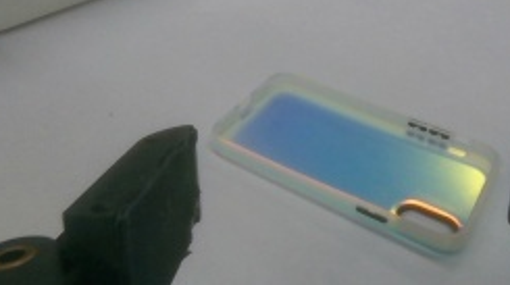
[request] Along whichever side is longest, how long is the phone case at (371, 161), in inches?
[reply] about 5.8 inches
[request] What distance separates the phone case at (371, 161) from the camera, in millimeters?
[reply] about 244 millimeters
